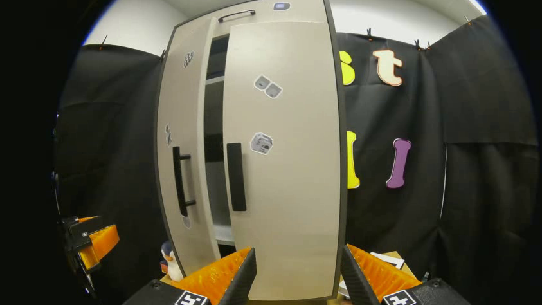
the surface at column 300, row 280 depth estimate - 0.379 m.
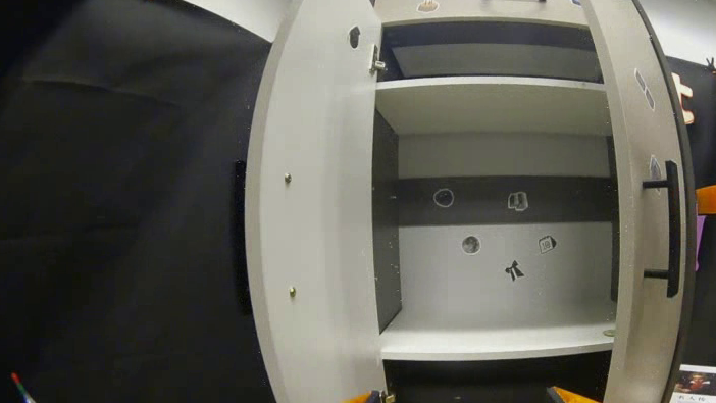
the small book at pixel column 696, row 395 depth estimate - 0.255 m.
